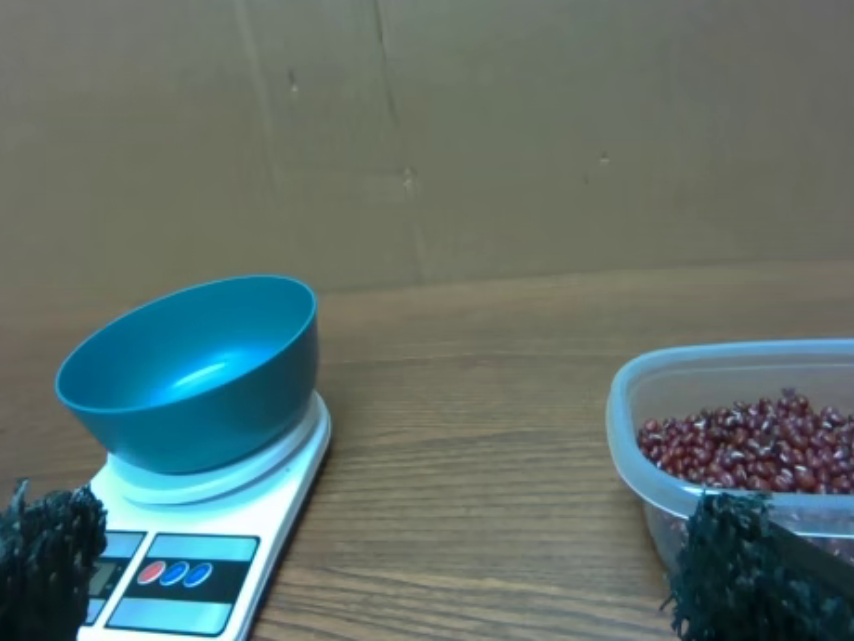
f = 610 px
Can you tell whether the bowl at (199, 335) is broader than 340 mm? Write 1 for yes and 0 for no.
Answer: 0
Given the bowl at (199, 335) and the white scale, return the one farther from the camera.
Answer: the bowl
